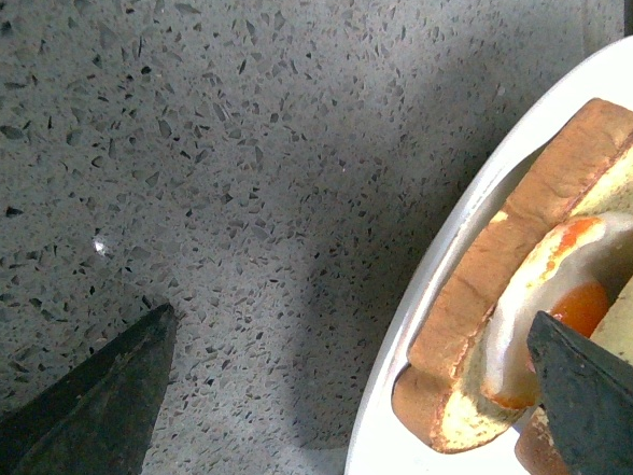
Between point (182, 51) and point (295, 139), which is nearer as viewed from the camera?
point (182, 51)

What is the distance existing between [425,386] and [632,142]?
0.100 meters

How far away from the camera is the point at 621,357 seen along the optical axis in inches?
4.59

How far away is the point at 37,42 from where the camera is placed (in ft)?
0.218

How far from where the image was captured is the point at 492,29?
13.1cm

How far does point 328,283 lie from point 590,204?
0.284 feet

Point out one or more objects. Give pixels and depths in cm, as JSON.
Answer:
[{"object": "egg slice", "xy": [511, 322], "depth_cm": 13.7}]

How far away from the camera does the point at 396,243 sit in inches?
5.31

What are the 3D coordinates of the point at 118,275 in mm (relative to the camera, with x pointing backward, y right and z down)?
(-87, -40, 8)

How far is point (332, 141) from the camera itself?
0.356 ft

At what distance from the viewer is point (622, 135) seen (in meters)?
0.123

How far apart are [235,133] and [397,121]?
0.161 feet

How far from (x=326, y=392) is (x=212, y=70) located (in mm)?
106

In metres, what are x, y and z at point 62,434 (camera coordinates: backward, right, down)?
(-0.062, -0.037, 0.029)

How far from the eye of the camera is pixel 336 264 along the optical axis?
124mm

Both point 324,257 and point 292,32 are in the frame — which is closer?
point 292,32

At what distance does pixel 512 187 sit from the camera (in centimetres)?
14.6

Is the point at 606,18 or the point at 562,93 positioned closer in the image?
the point at 562,93
